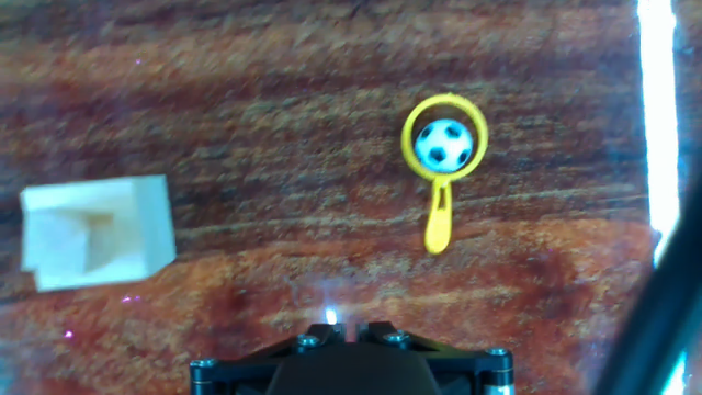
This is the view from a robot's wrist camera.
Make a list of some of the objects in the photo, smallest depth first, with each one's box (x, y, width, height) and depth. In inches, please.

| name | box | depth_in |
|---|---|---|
| small soccer ball | [415, 120, 58, 53] | 13.5 |
| yellow toy magnifying glass | [401, 94, 87, 161] | 14.0 |

